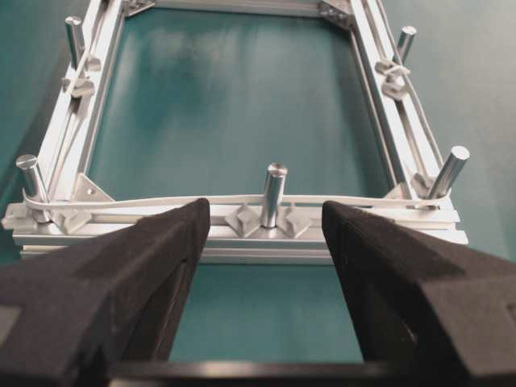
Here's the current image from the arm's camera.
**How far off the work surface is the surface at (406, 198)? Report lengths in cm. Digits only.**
2

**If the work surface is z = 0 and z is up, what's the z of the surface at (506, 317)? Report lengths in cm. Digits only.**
25

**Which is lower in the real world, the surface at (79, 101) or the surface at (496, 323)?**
surface at (79, 101)

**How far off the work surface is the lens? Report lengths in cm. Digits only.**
30

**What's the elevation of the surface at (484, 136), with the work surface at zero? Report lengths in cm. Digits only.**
0

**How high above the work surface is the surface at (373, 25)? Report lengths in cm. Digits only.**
2

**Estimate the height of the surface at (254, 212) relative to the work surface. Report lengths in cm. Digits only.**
3

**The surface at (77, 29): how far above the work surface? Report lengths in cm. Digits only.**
8

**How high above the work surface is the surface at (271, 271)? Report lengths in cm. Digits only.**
0

